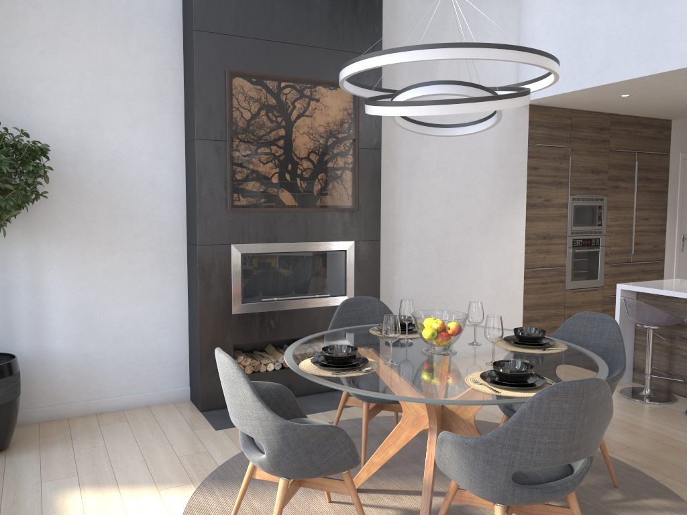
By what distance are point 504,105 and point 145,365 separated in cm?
319

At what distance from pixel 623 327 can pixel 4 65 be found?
5.00m

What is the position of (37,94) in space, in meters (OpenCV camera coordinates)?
(-2.02, -1.07, 3.93)

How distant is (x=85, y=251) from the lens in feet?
13.6

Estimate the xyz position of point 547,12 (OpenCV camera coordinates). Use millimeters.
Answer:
(1878, -2254, 5470)

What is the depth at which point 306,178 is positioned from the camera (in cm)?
450

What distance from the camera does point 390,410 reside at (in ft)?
11.8

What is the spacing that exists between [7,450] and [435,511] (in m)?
2.58

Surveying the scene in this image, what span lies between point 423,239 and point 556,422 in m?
3.50

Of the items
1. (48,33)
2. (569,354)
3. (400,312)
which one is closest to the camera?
(569,354)

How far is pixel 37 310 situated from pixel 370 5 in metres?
3.32

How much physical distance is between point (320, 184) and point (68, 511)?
2.71m

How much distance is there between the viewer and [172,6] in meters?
4.28

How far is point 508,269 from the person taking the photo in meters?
5.96

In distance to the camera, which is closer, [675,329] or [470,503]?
[470,503]

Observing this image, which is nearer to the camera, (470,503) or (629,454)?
(470,503)

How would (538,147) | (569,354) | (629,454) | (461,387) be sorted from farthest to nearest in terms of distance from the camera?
(538,147) → (629,454) → (569,354) → (461,387)

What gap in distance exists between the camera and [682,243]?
23.7 feet

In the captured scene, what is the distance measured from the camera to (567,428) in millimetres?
2049

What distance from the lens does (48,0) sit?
3913 millimetres

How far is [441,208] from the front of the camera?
552 centimetres

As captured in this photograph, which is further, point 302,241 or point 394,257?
point 394,257

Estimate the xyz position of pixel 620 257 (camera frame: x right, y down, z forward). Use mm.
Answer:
(3125, 4, 6719)
